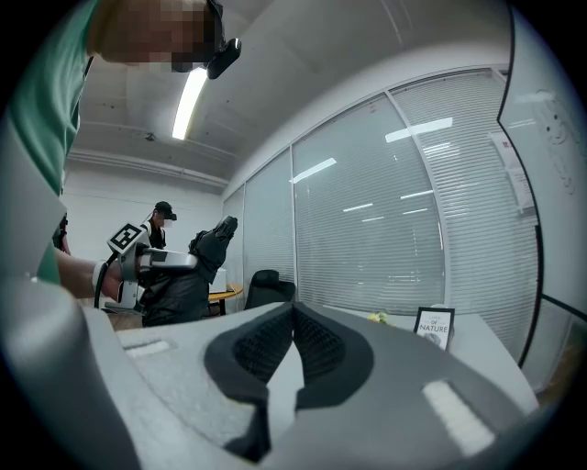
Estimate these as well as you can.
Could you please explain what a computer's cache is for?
A cache keeps frequently used data close at hand so it can be accessed more quickly.
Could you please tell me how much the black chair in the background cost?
Sorry, the photo can't show that.
Tell me by how much point (x=392, y=264) is farther from the camera than the point located at (x=198, y=261). I need it in centimeters. Leave out the unit.
52
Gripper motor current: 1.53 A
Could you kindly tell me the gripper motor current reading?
1.53 A
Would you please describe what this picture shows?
A wide-angle view past a gripper's dark jaws shows a room with glass partitions and blinds, a person in green at the left holding a device, and another person in a dark cap in the background.
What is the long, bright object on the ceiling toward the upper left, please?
A ceiling light.
